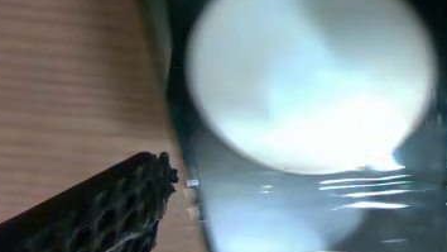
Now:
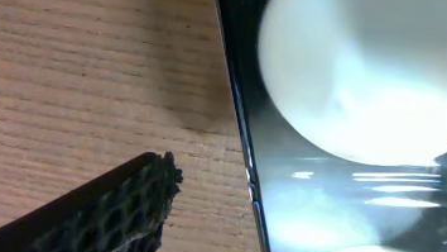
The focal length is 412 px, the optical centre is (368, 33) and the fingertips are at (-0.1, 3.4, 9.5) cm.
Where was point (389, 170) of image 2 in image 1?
[326, 177]
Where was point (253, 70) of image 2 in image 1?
[185, 88]
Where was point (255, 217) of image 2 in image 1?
[201, 236]
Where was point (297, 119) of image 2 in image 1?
[232, 134]
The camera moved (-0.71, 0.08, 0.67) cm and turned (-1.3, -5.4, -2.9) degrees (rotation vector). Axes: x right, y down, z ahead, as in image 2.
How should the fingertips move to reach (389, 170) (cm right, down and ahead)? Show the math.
Match in image 1: (326, 177)
Lens distortion: small
Corrected for the turn = (326, 177) rotated by (1.3, 5.4, 2.9) degrees = (358, 164)
Parallax in x = 358 - 389 = -31 px
Pixels from centre = 358 - 368 = -10 px
Depth = (focal length * move right - pixels from centre * move ahead) / parallax = (412 * (-0.71) - (-10) * 0.67) / (-31) = (-292.52 - (-6.7)) / (-31) = -285.82 / (-31) = 9.2 cm
Right of the camera = (x - centre x) * depth / focal length = (389 - 368) * 9.2 / 412 = 0.5 cm
Down from the camera = (y - centre y) * depth / focal length = (170 - 33) * 9.2 / 412 = 3.1 cm
From the fingertips = (right, down, depth) - fingertips = (0.5, 3.1, 9.2) - (-0.1, 3.4, 9.5) = (0.6, -0.3, -0.3) cm
Between the fingers? yes
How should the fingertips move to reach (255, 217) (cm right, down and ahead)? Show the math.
Match in image 1: (201, 236)
Lens distortion: small, but the point shifts too little to triangulate reliably
Depth ≈ 11.0 cm
Right of the camera = (x - centre x) * depth / focal length = (255 - 368) * 11.0 / 412 = -3.0 cm
Down from the camera = (y - centre y) * depth / focal length = (217 - 33) * 11.0 / 412 = 4.9 cm
From the fingertips = (right, down, depth) - fingertips = (-3.0, 4.9, 11.0) - (-0.1, 3.4, 9.5) = (-2.9, 1.5, 1.5) cm
Between the fingers? no
